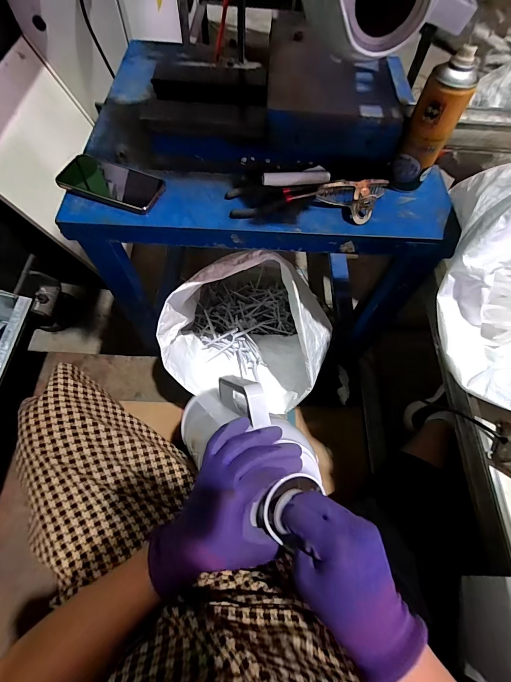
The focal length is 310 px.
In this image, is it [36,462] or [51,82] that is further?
[51,82]

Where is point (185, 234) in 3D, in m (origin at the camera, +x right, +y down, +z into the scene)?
(-0.113, -0.172, 0.509)

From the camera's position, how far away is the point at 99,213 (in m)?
0.501

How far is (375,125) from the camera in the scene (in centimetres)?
45.4

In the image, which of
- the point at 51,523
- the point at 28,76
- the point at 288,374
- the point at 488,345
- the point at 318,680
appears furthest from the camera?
the point at 28,76

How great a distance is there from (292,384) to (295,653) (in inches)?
21.69

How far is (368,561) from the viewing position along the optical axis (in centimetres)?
25.2

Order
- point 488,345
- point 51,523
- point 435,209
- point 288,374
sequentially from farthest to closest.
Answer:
point 288,374 → point 435,209 → point 488,345 → point 51,523

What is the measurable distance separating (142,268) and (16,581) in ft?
3.267

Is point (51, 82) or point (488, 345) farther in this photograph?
point (51, 82)

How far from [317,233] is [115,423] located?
43.9 cm

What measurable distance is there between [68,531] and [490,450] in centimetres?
55.8

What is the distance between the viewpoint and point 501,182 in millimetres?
449

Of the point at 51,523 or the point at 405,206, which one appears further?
the point at 405,206

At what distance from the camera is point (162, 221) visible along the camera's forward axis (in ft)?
1.624

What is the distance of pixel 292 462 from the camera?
1.093 feet

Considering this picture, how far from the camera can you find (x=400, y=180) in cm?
52.4

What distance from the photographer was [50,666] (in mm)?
275

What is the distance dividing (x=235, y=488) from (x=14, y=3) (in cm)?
141.2

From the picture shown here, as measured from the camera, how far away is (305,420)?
34.14 inches

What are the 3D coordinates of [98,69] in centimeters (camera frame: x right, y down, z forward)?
(-51.4, -88.7, 102.8)

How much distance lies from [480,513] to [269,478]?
1.094 feet

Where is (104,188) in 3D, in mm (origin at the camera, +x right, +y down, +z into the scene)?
(-1088, -1099, 2274)
